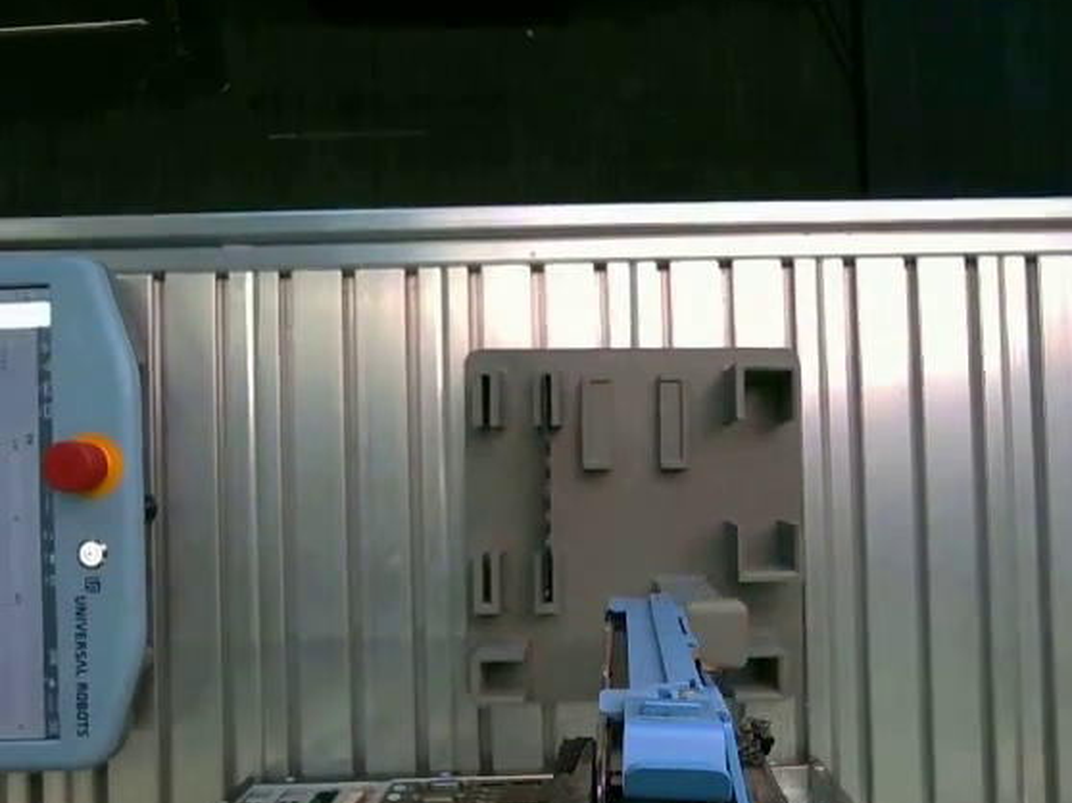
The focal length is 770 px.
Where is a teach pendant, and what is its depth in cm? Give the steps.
Location: (58, 508)
Endpoints: (74, 258), (74, 769)
Apparent size = 769 - 258 = 511 px
Real size ~ 28.9 cm
Distance = focal length * real size / apparent size = 770 * 28.9 / 511 = 43.5 cm
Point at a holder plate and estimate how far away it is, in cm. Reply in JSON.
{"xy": [634, 508], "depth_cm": 46.7}
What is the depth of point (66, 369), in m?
0.42
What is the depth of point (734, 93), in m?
1.31
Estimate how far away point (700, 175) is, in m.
1.30
